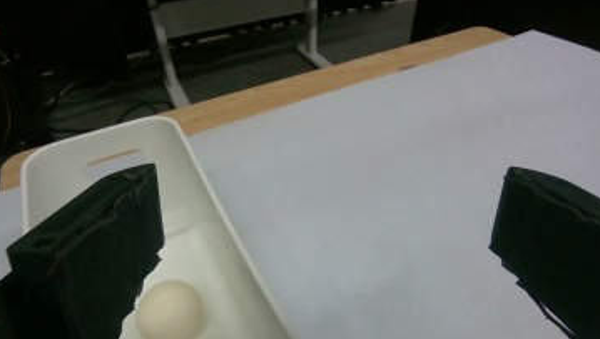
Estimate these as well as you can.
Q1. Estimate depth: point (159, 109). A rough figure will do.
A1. ~1.63 metres

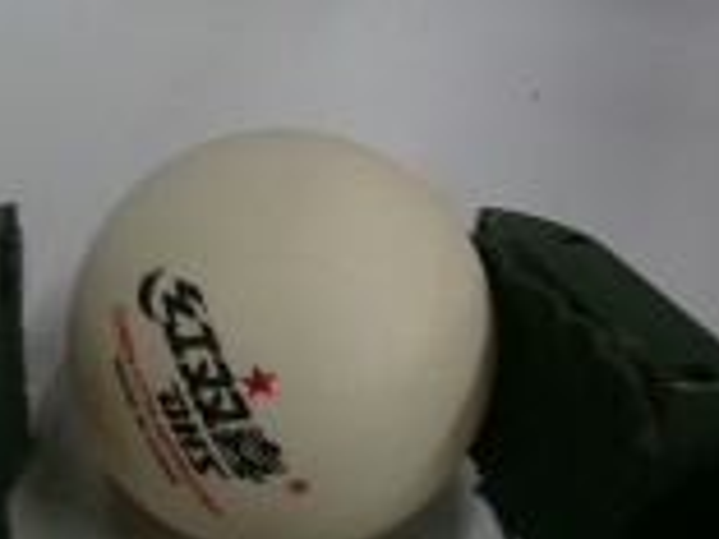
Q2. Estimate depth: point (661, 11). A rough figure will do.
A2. ~0.16 metres

